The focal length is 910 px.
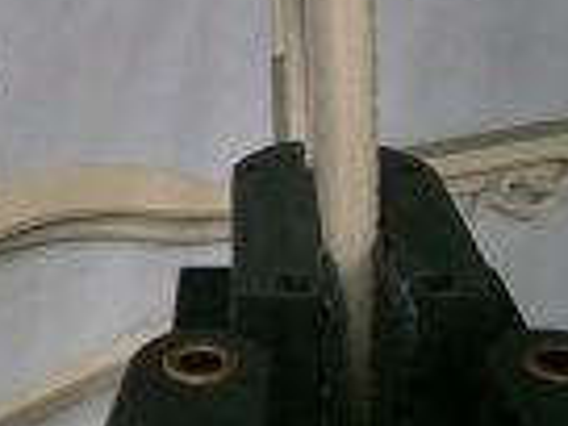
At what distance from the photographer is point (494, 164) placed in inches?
10.89

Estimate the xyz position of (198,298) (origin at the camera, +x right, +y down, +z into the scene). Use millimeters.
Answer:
(-9, 9, 92)

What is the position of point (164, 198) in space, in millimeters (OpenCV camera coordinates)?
(-36, -5, 270)

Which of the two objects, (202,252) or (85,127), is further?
(85,127)

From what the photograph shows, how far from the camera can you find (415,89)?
29.5cm

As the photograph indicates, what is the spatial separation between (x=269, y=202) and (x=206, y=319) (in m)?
0.016

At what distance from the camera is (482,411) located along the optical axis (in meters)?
0.076

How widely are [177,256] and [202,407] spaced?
0.197m

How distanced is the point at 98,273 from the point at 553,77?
0.519 feet

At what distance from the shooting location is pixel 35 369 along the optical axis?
0.809 feet

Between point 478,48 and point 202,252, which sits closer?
point 202,252

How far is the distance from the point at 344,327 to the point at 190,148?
7.78 inches

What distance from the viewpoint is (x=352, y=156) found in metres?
0.091

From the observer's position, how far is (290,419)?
8.4cm

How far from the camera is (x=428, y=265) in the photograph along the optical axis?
8.7 centimetres

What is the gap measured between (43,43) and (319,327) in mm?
246

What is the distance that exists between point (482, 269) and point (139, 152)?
207 mm

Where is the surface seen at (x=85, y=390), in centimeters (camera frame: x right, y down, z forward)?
(-5.3, 4.7, 24.2)

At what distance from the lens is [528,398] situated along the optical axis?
0.231 ft

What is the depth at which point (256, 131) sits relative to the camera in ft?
0.941
